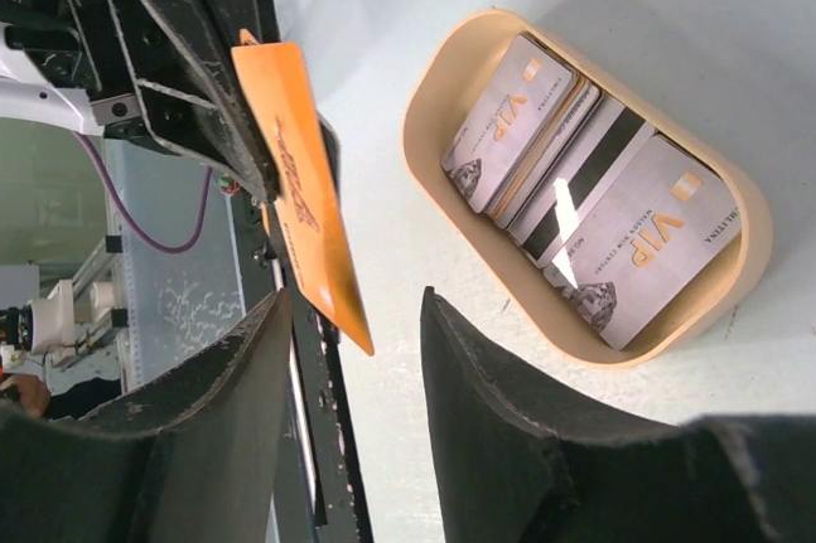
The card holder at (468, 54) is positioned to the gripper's right.
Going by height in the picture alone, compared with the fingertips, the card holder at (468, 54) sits higher.
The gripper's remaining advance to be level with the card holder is 19.5 cm.
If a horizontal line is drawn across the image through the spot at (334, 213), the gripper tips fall below it.
